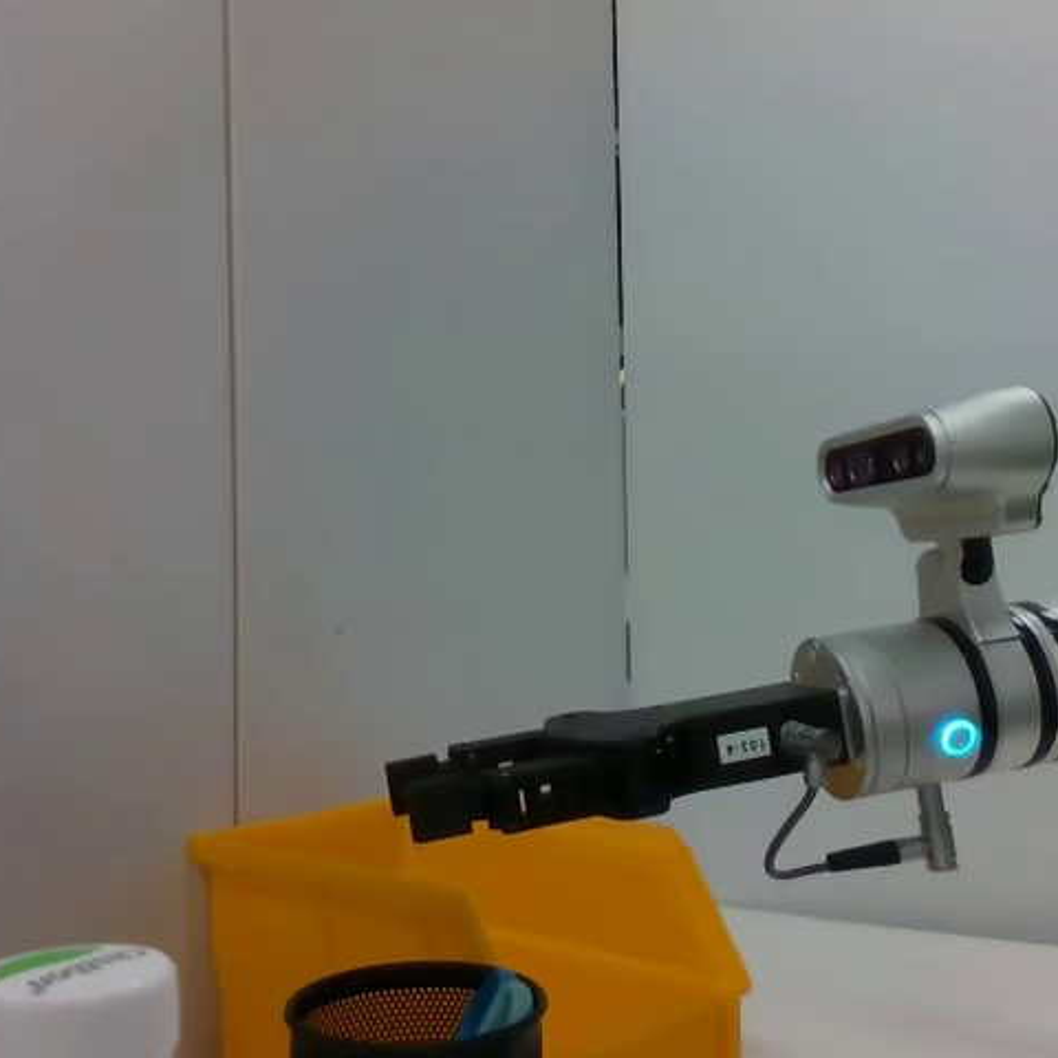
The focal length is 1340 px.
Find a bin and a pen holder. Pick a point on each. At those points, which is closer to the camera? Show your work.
Bin: pixel (666, 924), depth ≈ 59.7 cm
Pen holder: pixel (413, 1019), depth ≈ 46.3 cm
Depths: 46.3 < 59.7
Closer: pen holder
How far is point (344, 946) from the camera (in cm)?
56.0
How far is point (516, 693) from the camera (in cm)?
86.8
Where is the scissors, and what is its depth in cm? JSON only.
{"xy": [494, 1006], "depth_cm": 44.5}
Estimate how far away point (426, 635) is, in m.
0.785
